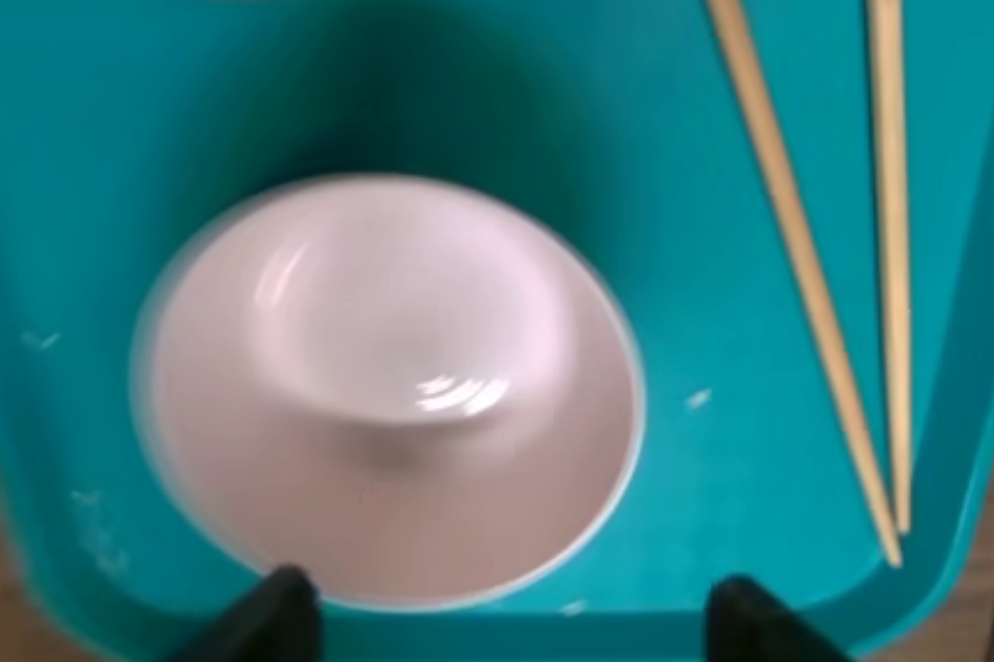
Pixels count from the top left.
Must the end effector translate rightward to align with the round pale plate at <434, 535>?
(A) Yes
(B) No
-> B
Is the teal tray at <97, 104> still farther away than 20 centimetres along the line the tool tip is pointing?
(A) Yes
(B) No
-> B
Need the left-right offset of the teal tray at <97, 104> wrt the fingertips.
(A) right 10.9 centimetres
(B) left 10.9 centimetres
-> B
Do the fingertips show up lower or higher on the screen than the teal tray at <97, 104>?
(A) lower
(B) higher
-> A
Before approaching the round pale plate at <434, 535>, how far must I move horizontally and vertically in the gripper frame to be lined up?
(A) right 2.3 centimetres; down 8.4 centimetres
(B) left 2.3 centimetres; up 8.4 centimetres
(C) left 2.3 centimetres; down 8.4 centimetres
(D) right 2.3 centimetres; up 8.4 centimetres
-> C
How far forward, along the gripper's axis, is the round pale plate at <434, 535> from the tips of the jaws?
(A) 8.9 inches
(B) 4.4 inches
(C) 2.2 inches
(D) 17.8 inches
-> B
